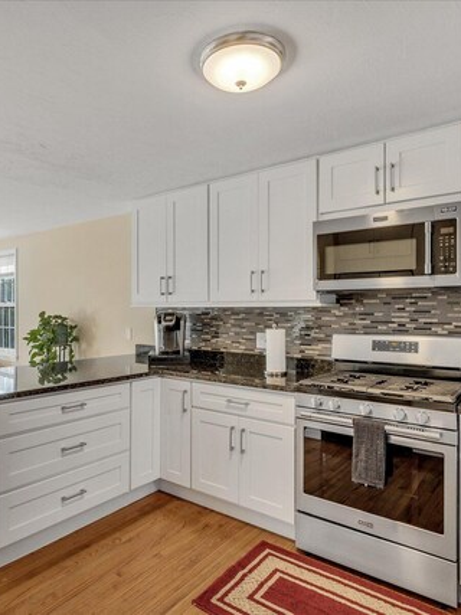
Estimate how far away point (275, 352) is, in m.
2.719
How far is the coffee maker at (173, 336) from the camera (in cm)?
345.3
